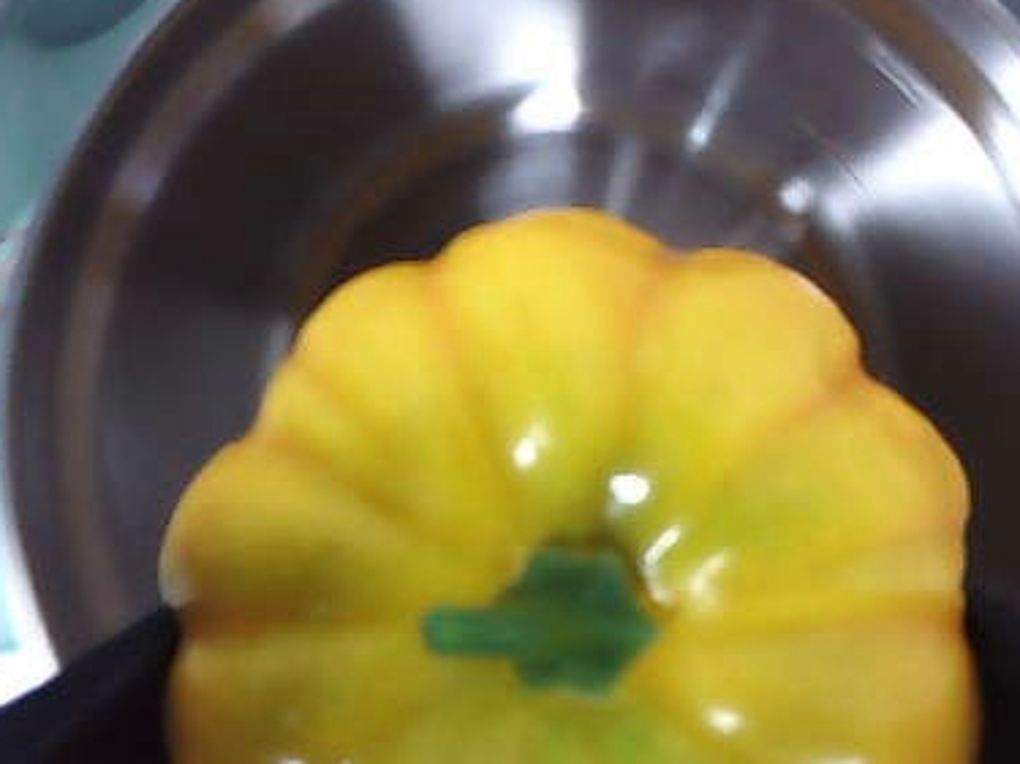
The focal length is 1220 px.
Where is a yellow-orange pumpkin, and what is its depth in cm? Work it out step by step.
Pixel: (575, 599)
Edge pixels: (185, 623), (960, 592)
Size in pixels = √((960 - 185)² + (623 - 592)²) = 776 px
True size ≈ 6.7 cm
Depth = focal length × true size / size in pixels = 1220 × 6.7 / 776 = 10.5 cm
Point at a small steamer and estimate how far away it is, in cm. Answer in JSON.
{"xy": [578, 188], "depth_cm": 20.3}
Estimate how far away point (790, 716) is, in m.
0.094
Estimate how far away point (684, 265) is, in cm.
11.4
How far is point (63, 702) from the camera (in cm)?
9.9
